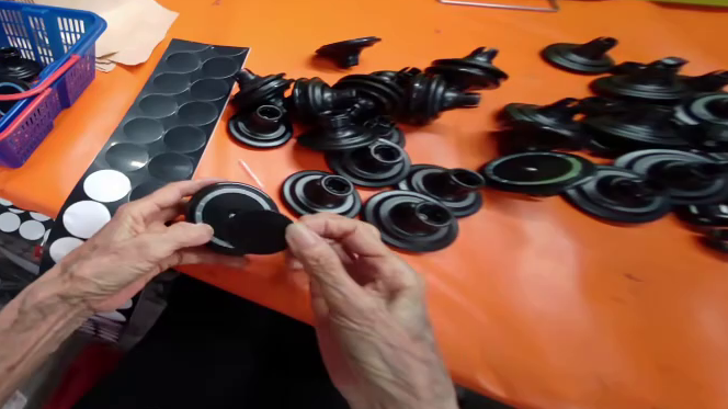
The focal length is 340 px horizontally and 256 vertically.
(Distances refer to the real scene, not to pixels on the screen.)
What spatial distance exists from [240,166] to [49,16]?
29.7 centimetres

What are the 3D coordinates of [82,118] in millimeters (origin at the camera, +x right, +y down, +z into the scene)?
(-253, -106, 284)

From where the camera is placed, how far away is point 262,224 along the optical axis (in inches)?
10.52

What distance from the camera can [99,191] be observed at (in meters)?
0.265

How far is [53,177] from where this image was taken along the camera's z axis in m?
0.248

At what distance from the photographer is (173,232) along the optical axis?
8.04 inches

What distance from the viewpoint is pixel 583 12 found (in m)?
0.664

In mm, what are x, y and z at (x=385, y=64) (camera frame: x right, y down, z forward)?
(42, -224, 497)

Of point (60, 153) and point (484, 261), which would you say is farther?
point (484, 261)

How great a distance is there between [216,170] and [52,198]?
163 millimetres

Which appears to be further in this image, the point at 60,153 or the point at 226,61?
the point at 226,61

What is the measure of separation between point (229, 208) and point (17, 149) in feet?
0.662

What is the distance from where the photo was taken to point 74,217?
251 mm

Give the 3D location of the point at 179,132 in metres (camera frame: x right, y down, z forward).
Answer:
(-0.154, -0.087, 0.330)

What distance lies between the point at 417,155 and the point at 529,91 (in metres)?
0.214

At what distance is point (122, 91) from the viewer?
1.048ft

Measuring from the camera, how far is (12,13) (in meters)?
0.214

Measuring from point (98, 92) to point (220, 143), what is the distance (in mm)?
167

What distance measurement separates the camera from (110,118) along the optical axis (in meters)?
0.298

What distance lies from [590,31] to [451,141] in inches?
12.63
